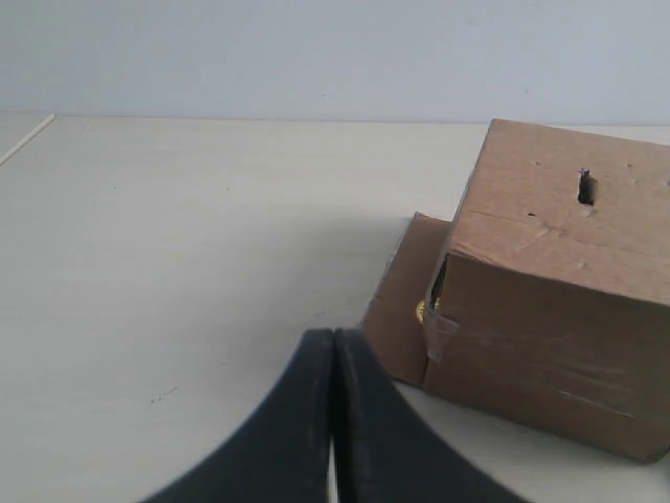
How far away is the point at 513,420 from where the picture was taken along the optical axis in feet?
1.012

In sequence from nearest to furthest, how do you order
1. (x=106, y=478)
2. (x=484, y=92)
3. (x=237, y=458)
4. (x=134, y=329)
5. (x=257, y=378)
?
(x=237, y=458)
(x=106, y=478)
(x=257, y=378)
(x=134, y=329)
(x=484, y=92)

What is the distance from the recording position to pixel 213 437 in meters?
0.298

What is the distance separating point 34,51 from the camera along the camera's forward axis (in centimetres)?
61.0

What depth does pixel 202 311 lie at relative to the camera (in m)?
0.382

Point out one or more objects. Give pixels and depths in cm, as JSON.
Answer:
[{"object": "box", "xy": [554, 315], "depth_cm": 25.9}]

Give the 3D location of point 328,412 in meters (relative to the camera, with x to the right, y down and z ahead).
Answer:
(-0.001, 0.032, 0.091)

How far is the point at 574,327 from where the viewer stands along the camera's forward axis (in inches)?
10.16

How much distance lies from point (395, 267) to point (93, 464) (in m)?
0.245

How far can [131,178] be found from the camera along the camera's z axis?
1.774 feet

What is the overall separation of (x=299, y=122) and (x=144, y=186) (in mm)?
223

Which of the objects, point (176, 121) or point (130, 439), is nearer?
point (130, 439)

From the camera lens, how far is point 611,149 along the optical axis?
1.200ft

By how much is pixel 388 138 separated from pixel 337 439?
554mm

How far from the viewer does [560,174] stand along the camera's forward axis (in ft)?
1.103

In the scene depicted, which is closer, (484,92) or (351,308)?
(351,308)

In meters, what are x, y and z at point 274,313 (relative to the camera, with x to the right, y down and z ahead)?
(-0.043, 0.063, 0.380)

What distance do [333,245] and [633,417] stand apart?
0.820ft
